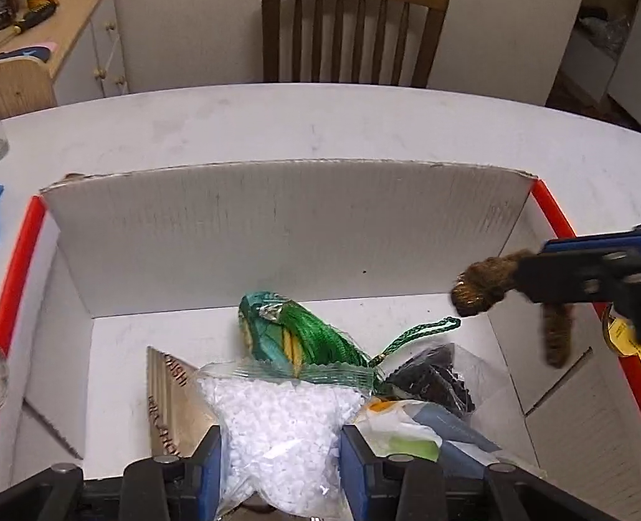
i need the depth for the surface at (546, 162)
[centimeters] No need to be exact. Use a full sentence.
The picture puts the surface at (546, 162) at a depth of 48 cm.
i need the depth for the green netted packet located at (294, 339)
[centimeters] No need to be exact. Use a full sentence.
The picture puts the green netted packet located at (294, 339) at a depth of 22 cm.
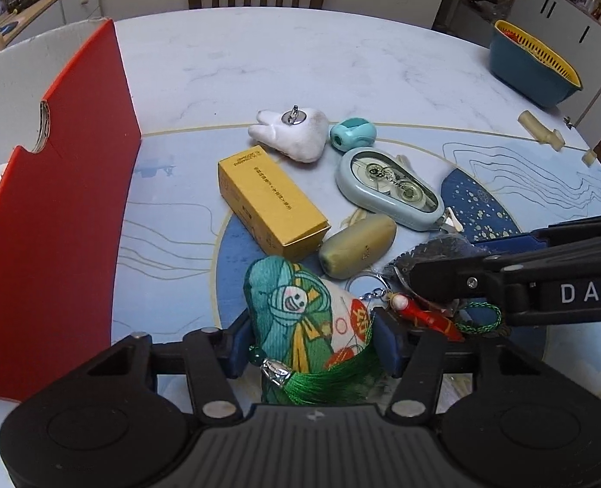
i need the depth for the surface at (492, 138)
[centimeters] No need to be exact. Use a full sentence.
The picture puts the surface at (492, 138) at a depth of 29 cm.
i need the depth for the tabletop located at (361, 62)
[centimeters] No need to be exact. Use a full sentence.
The picture puts the tabletop located at (361, 62) at a depth of 33 cm.
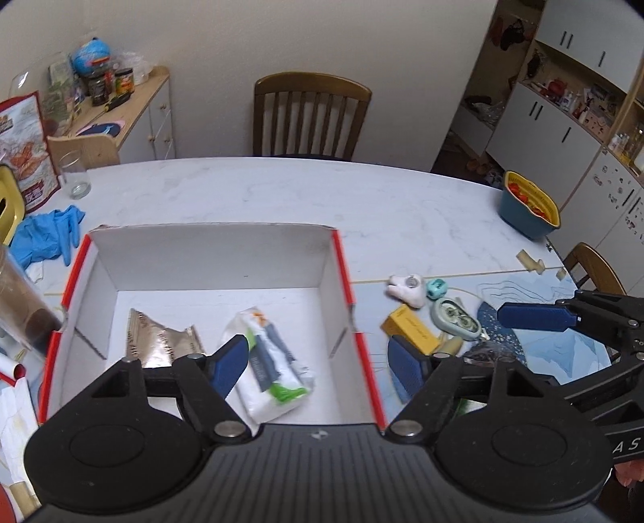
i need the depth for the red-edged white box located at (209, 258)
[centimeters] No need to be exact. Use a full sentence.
The picture puts the red-edged white box located at (209, 258) at a depth of 32 cm.
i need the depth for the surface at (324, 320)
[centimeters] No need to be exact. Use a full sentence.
The picture puts the surface at (324, 320) at a depth of 36 cm.
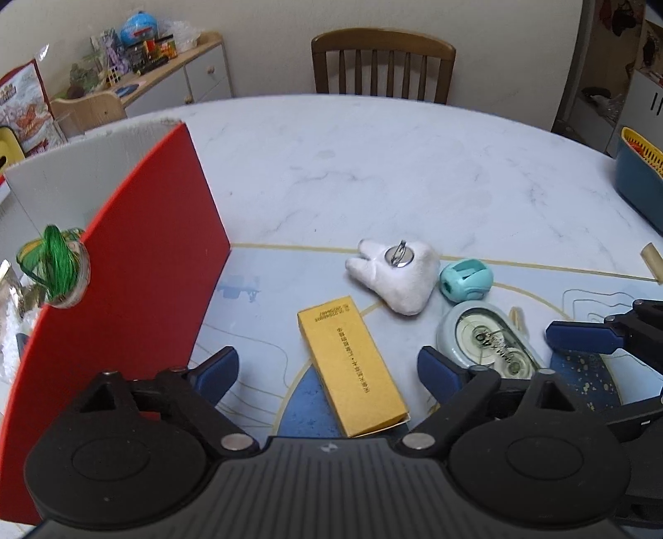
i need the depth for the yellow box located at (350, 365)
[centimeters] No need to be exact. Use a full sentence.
The picture puts the yellow box located at (350, 365) at a depth of 14 cm.
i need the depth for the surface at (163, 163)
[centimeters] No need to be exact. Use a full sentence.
The picture puts the surface at (163, 163) at a depth of 13 cm.
